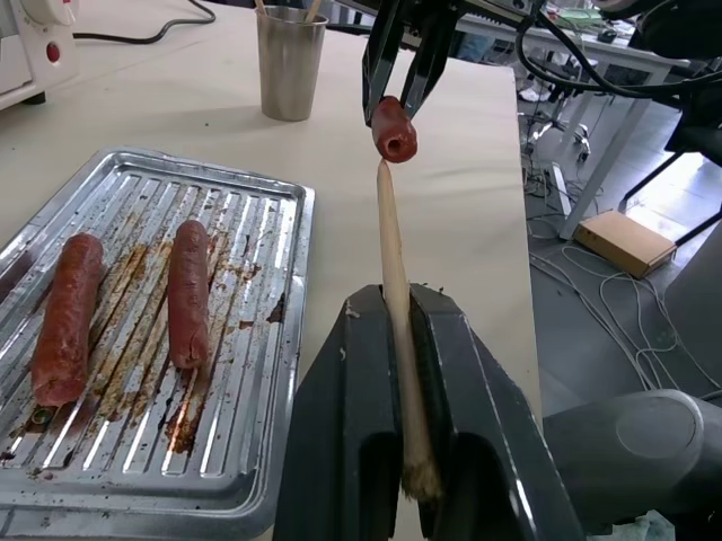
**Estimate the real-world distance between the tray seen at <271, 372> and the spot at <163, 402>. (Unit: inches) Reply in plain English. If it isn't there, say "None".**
Straight line: 1.7 inches.

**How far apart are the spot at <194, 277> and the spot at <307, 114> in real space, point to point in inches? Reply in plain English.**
They're about 9.9 inches apart.

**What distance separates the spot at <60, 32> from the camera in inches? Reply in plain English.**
Roughly 12.8 inches.

